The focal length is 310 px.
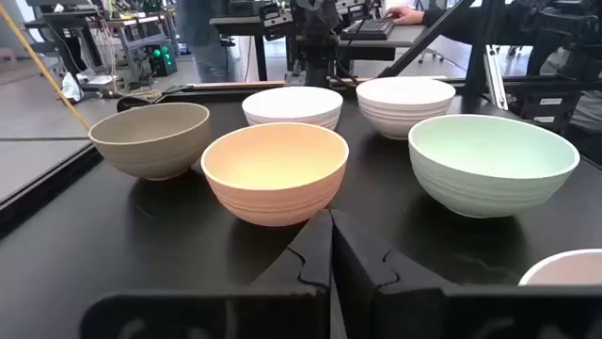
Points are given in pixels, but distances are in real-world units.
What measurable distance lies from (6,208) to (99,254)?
162 millimetres

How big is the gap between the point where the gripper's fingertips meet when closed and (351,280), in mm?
33

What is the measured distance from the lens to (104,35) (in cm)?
405.0

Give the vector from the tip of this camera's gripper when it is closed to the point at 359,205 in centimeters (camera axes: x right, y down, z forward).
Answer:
(5.6, 2.0, 24.8)

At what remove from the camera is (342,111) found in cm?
62.4

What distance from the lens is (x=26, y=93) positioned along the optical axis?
426.5cm

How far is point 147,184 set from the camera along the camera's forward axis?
1.385 ft

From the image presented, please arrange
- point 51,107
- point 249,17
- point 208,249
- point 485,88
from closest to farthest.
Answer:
1. point 208,249
2. point 485,88
3. point 249,17
4. point 51,107

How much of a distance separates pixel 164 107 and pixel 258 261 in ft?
1.007

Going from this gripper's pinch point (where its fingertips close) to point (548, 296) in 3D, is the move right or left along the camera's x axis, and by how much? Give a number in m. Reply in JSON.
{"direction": "right", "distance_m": 0.018}

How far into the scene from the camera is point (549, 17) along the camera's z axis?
77.5cm

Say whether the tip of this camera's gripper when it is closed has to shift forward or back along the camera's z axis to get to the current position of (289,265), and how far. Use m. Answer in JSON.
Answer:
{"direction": "back", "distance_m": 0.043}

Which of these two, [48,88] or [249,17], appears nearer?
[249,17]

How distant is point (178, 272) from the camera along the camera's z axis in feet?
0.934

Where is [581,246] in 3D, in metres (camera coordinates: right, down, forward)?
(0.265, 0.070, 0.287)

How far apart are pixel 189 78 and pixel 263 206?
4.808m

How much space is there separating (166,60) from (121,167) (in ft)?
16.701

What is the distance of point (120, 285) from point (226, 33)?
3.891 ft

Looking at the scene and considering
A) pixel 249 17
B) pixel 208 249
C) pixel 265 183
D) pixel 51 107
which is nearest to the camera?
pixel 208 249

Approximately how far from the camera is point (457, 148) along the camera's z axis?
37.8 cm

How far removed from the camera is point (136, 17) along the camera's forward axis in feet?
14.311

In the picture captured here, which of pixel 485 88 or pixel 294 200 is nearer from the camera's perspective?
pixel 294 200

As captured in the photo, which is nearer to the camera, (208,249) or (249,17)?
(208,249)

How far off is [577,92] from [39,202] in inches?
41.11

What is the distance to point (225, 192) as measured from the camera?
0.282 meters

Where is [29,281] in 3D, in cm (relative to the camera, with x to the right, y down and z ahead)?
(-26.0, 10.3, 28.6)

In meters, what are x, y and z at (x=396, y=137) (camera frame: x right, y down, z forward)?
(0.149, -0.055, 0.488)
